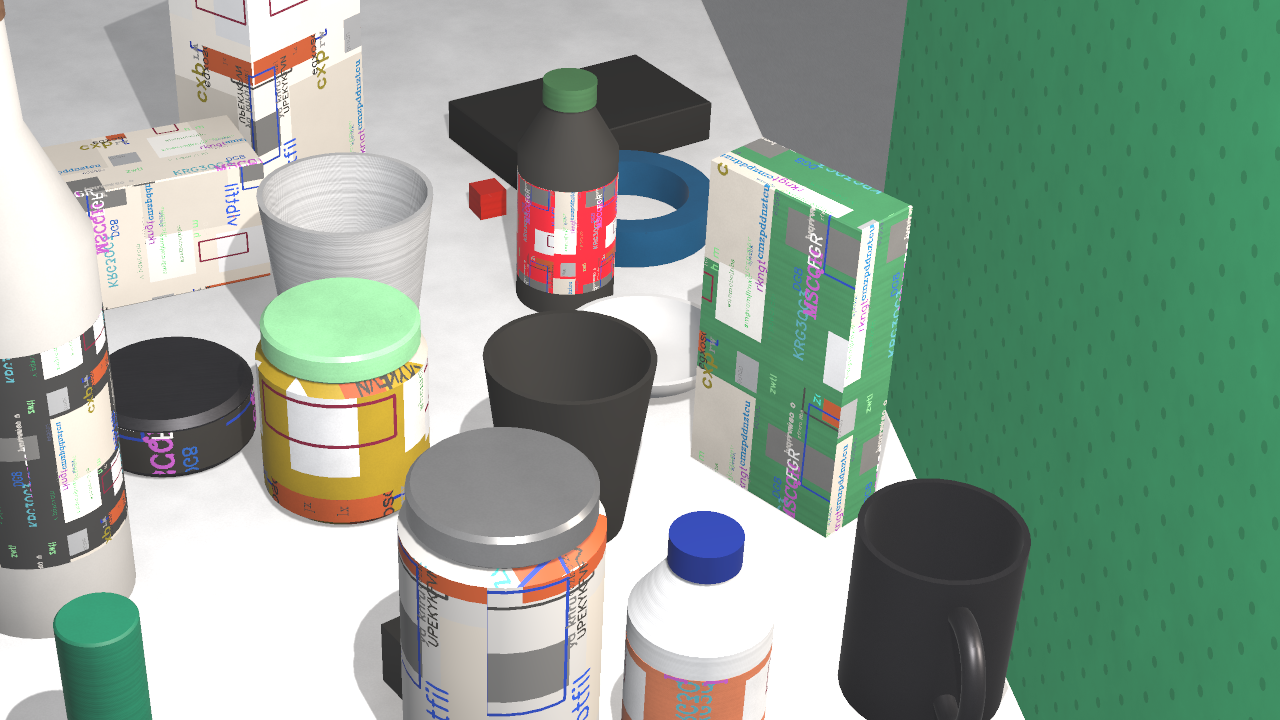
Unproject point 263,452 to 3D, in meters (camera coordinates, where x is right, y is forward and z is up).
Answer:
(-0.185, 0.972, -0.045)

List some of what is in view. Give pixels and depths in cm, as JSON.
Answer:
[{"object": "bottle", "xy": [698, 629], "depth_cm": 77.3}, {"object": "box", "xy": [169, 208], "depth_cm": 111.1}]

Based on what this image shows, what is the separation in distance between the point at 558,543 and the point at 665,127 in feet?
1.995

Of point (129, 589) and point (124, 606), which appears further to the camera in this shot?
point (129, 589)

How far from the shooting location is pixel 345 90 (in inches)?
48.19

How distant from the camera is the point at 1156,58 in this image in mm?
1474

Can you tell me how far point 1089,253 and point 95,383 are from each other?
3.232 feet

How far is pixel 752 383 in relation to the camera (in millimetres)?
974

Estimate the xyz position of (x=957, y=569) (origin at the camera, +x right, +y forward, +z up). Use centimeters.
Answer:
(14.3, 89.6, -9.5)

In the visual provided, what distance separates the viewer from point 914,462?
2148 mm

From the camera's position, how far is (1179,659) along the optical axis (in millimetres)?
1484

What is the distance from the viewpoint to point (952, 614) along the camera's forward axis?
0.820 m

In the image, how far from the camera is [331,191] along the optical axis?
1.070 meters

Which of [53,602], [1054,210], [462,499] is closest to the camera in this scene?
[462,499]

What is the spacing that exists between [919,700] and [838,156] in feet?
8.216

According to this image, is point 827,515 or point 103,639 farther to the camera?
point 827,515

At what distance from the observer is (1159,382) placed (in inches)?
58.92

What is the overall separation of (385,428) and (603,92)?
0.451 m
